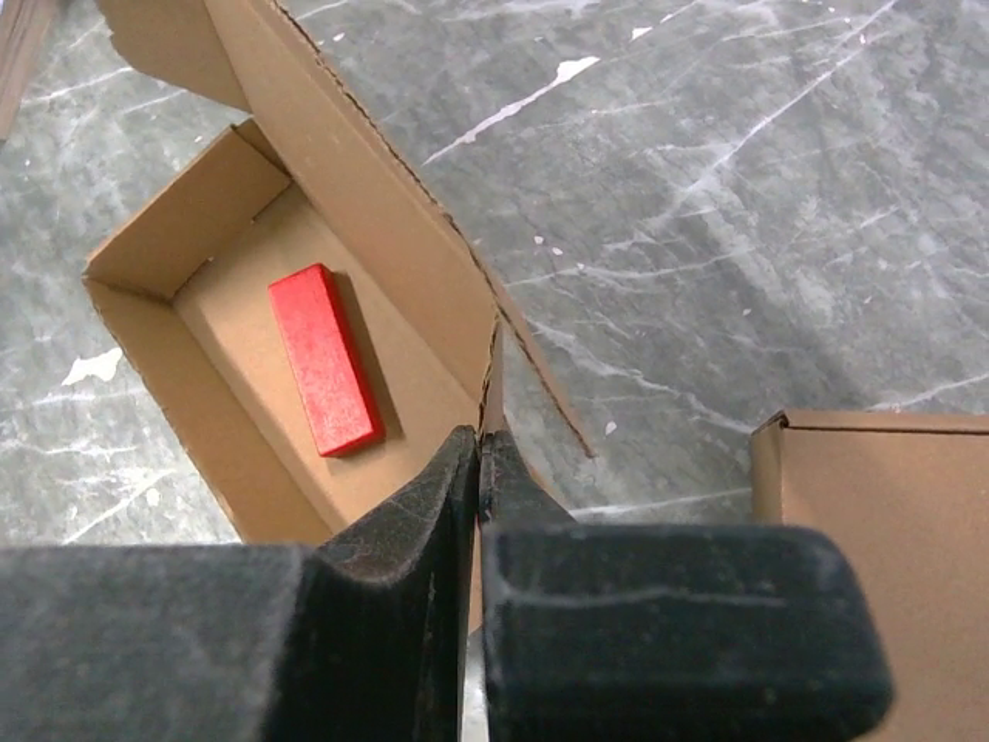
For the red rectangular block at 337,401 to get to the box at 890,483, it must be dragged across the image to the right.
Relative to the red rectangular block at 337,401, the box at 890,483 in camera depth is closer.
